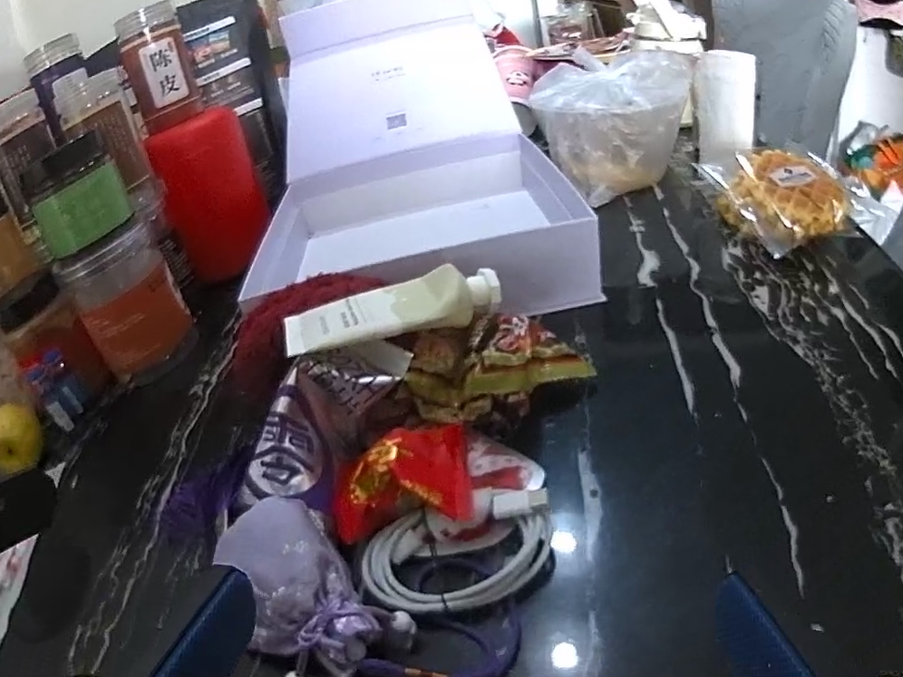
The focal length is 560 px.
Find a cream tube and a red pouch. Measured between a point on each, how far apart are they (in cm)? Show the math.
Cream tube: at (389, 317), depth ≈ 24.0 cm
Red pouch: at (407, 476), depth ≈ 21.1 cm
Offset in the image plane ≈ 6.6 cm
Depth offset = 24.0 - 21.1 = 2.9 cm
Straight-line distance = sqrt(offset in the image plane^2 + depth offset^2) = sqrt(6.6^2 + 2.9^2) = 7.2 cm
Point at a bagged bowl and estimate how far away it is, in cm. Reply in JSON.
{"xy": [606, 122], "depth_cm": 40.8}
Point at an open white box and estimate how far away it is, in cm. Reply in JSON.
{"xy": [425, 222], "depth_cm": 46.9}
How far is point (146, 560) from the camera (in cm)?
24.4
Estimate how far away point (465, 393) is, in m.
0.250
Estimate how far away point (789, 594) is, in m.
0.184
